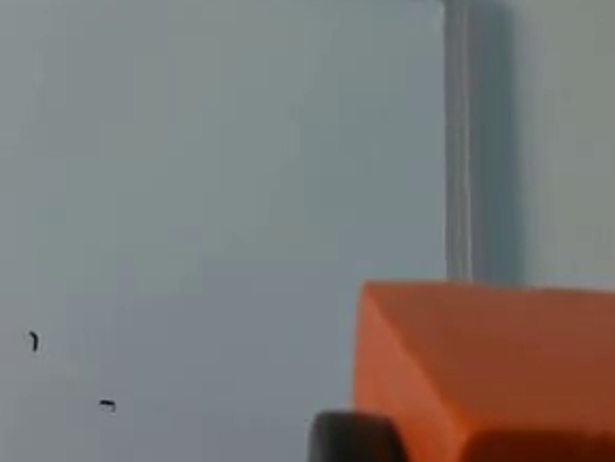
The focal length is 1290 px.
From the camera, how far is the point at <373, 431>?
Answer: 11.3 centimetres
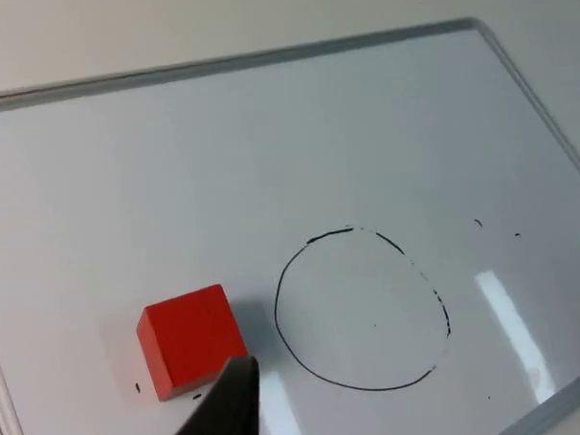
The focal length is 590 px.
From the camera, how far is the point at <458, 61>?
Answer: 63.6 centimetres
